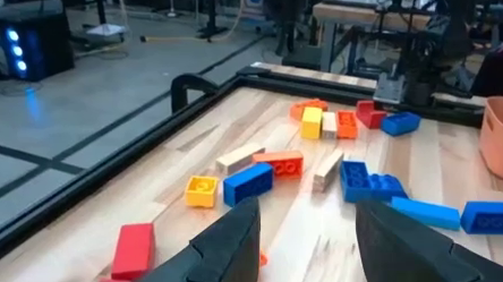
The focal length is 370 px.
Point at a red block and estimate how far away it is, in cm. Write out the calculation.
Pixel: (131, 265)
Endpoints: (116, 249), (153, 254)
Apparent size = sqrt((153 - 116)**2 + (254 - 249)**2) = 37 px
Actual size ~ 3.4 cm
Depth = focal length * actual size / apparent size = 370 * 3.4 / 37 = 34.0 cm
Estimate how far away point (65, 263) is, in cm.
34.7
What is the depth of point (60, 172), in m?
2.063
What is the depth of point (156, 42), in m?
4.592
